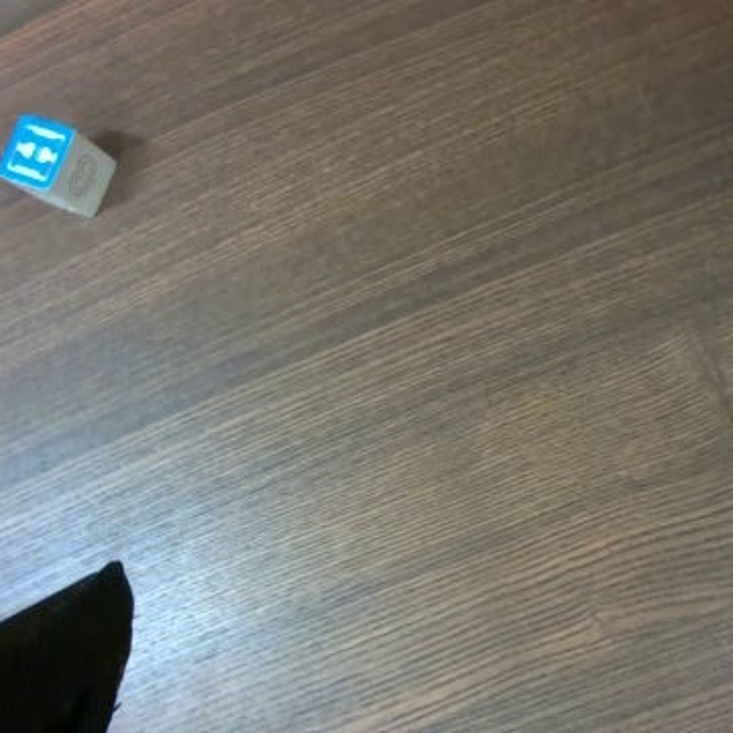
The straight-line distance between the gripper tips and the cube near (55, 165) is 28.4 cm.
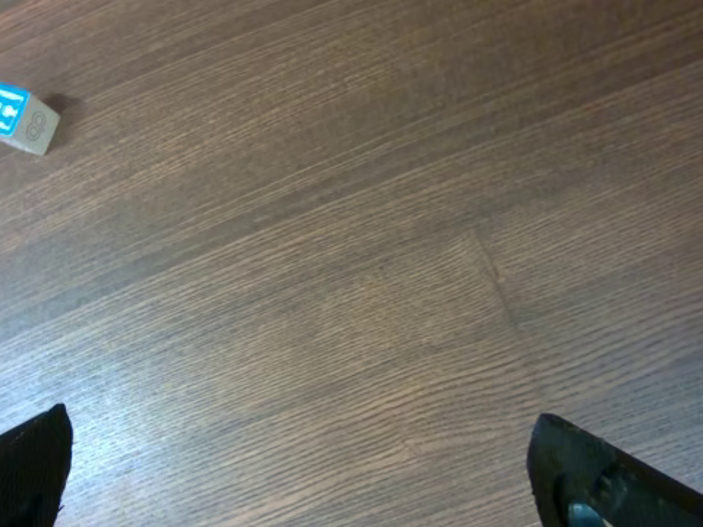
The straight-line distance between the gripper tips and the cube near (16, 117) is 28.4 cm.
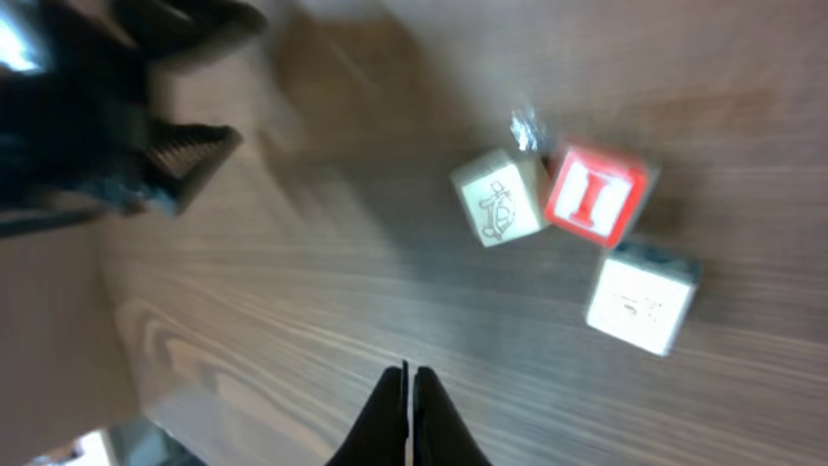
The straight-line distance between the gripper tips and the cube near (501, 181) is 10.5 cm.
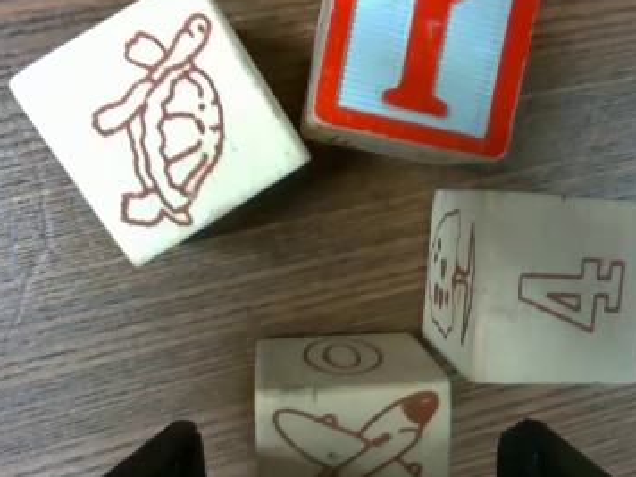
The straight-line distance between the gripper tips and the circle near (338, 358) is 1.7 cm.
